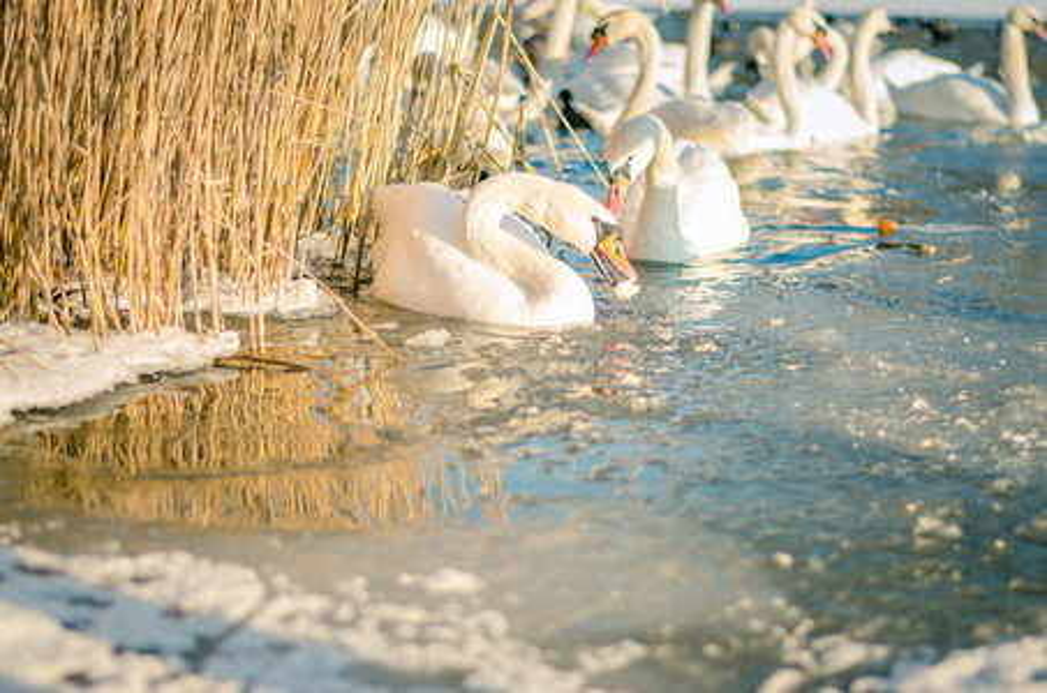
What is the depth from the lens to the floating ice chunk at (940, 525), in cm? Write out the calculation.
Edges: (914, 525), (962, 531)
Actual size across the line of sight ≈ 12.6 cm
Size in pixels = √((962 − 914)² + (531 − 525)²) = 48 px
Focal length ≈ 1340 px
Depth = focal length × actual size / size in pixels = 1340 × 12.6 / 48 = 351.8 cm
